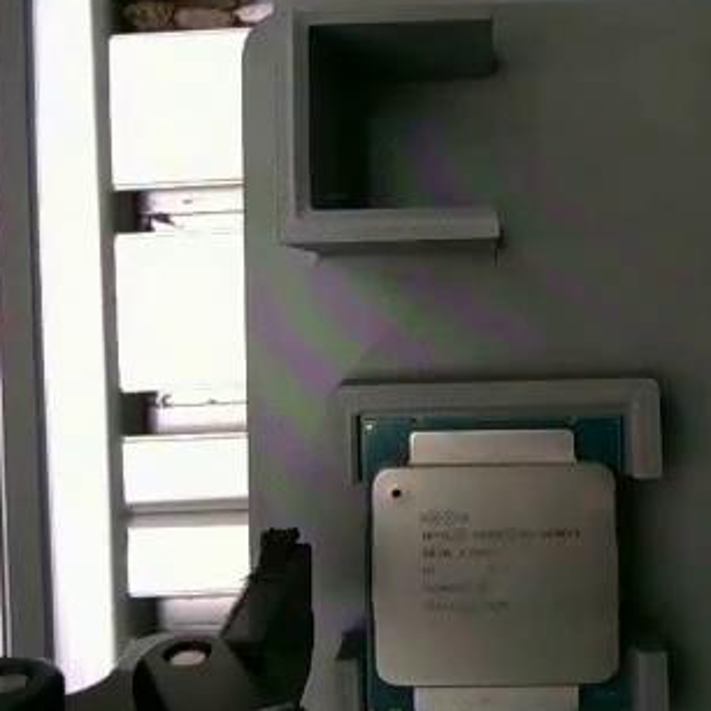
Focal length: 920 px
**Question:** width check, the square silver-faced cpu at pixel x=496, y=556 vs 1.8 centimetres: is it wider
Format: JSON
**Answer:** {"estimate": true}

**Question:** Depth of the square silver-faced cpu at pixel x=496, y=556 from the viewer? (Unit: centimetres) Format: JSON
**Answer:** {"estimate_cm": 15.6}

